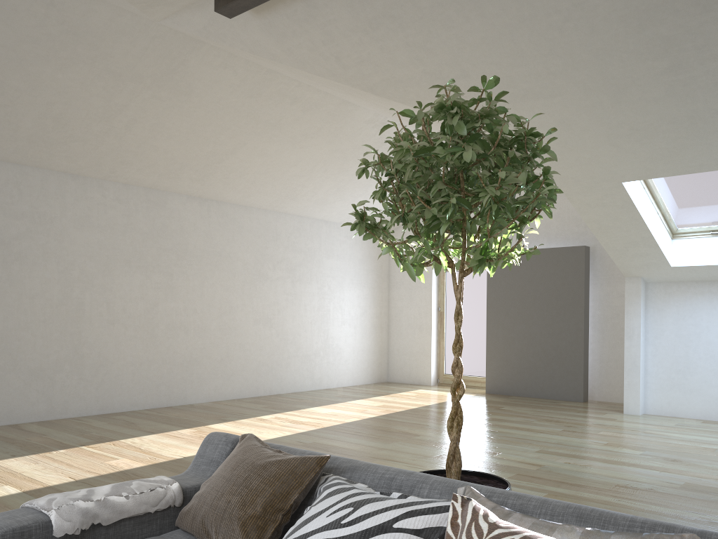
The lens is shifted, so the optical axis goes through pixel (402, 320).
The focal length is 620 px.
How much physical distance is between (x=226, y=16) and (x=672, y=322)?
19.6ft

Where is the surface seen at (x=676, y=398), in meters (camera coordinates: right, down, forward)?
(3.36, 0.94, 7.62)

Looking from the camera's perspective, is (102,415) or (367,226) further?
(102,415)

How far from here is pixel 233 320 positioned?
881cm

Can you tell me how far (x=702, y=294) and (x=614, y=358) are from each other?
181 cm

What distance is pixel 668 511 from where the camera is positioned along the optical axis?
3.82 meters

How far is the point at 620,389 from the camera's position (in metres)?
8.88

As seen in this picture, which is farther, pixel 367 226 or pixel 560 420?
pixel 560 420

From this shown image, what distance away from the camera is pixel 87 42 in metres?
5.34

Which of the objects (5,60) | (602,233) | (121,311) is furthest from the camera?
(121,311)

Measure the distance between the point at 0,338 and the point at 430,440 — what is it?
4614 millimetres

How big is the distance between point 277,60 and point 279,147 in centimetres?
237

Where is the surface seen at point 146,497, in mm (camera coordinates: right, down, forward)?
(-877, 604, 2138)

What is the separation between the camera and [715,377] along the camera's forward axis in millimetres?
7352

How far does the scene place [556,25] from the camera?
435 cm

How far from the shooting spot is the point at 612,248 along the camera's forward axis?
7217mm

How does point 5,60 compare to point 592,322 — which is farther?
point 592,322

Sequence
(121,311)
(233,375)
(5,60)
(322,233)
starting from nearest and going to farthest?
(5,60) < (121,311) < (233,375) < (322,233)

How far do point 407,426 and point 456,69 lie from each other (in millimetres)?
3639

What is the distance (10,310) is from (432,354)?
6.45 metres

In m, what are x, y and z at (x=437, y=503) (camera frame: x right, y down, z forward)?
(0.10, 0.50, 1.71)

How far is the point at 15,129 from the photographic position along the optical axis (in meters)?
6.11

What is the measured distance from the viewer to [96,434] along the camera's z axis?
6.13 metres
